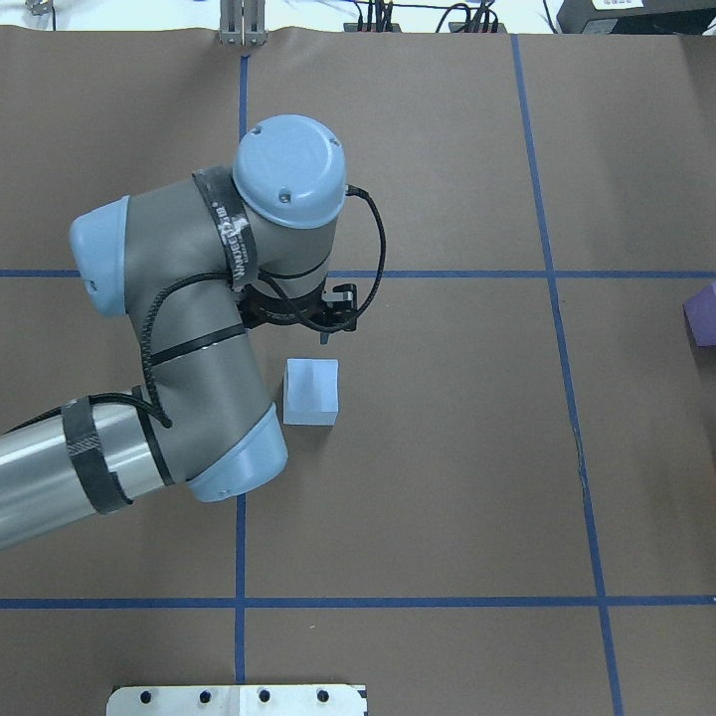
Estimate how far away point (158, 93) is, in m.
1.00
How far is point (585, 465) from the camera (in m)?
0.82
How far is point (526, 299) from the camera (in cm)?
89.3
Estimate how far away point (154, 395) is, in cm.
47.4
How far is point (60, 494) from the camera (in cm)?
45.6
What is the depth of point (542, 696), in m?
0.73
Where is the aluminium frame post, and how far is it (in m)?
(242, 23), 0.990 m
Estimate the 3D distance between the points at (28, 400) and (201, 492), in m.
0.42
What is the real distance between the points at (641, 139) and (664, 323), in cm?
28.1
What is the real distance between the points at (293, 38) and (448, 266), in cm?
42.2
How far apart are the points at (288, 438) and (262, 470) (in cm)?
35.4
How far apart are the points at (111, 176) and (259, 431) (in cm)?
59.0
